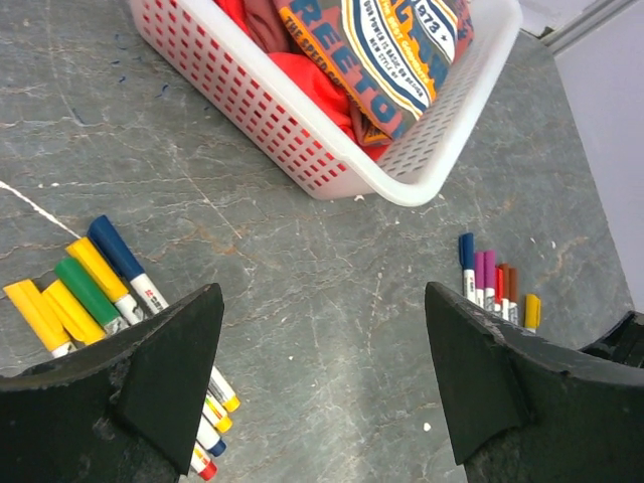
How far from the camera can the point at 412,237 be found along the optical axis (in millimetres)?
375

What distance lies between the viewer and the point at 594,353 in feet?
1.117

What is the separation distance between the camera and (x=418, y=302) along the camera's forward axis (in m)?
0.355

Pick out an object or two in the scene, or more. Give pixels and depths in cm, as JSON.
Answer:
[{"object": "white basket", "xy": [333, 170], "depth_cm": 25.9}]

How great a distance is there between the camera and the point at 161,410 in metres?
0.093

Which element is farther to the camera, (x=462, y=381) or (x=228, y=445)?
(x=228, y=445)

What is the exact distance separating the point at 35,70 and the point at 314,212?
0.679 feet

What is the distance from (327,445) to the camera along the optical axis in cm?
27.1

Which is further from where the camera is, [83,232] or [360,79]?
[360,79]

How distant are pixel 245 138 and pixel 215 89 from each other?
4.7 cm

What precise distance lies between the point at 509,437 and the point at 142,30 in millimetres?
314

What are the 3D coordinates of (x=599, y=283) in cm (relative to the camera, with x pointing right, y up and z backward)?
(38.2, -6.0, -54.7)

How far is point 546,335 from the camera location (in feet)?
1.461

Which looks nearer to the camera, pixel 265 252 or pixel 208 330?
pixel 208 330

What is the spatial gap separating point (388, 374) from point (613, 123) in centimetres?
62.8

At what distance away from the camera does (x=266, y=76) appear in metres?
0.203

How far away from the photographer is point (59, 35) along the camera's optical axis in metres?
0.256

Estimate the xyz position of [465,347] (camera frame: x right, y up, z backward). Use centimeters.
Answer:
(3.7, -2.9, -10.4)
